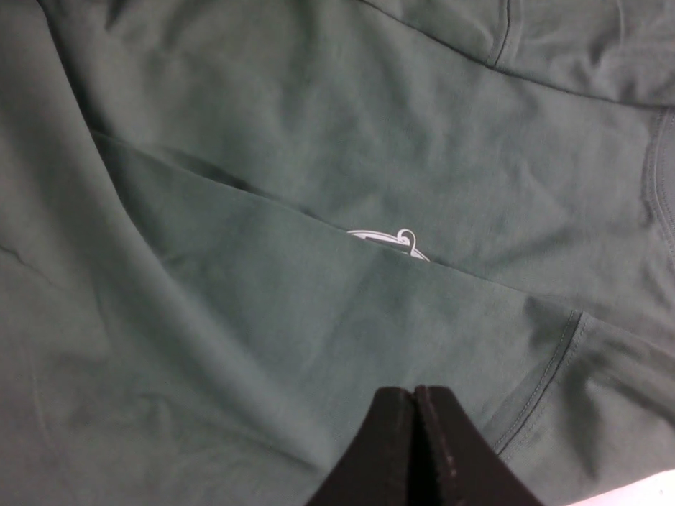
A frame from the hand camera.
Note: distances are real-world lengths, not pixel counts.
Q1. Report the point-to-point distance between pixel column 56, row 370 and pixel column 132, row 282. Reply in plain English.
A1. Around 4 centimetres.

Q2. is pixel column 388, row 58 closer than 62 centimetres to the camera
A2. Yep

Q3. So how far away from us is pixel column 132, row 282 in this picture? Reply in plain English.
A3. Around 28 centimetres.

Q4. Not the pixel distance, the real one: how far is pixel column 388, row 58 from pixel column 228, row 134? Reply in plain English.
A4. Estimated: 8 centimetres.

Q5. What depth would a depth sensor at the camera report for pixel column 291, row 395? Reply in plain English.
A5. Estimated at 27 centimetres.

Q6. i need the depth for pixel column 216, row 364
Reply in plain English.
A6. 27 centimetres or so.

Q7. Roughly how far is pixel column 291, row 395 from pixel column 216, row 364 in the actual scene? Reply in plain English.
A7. Looks like 3 centimetres.

